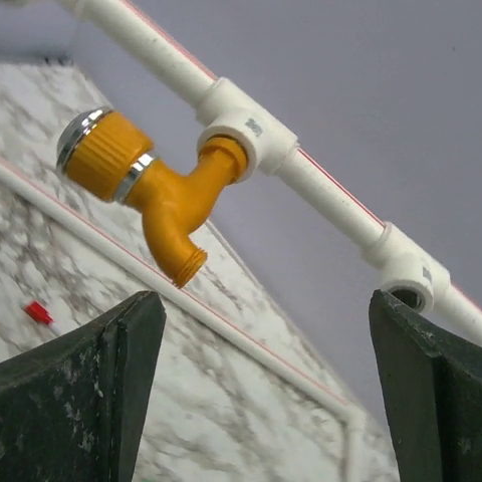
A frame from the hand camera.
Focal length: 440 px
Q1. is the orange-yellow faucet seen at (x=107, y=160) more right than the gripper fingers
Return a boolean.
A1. False

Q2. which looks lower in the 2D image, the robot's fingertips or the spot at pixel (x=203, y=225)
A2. In the 2D image, the robot's fingertips appear lower than the spot at pixel (x=203, y=225).

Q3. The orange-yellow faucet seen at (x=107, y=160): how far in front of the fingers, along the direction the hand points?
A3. The orange-yellow faucet seen at (x=107, y=160) is 6.7 cm ahead.

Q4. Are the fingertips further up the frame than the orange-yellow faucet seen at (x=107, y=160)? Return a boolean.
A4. False.

